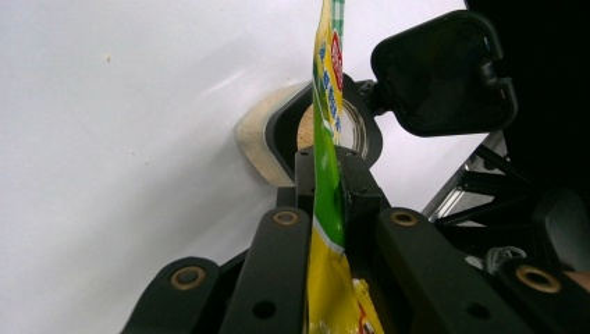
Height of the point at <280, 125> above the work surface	80 mm
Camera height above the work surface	248 mm
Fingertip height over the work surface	155 mm
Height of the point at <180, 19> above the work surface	0 mm
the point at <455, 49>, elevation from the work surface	141 mm
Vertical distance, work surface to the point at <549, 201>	73 mm
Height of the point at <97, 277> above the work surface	0 mm
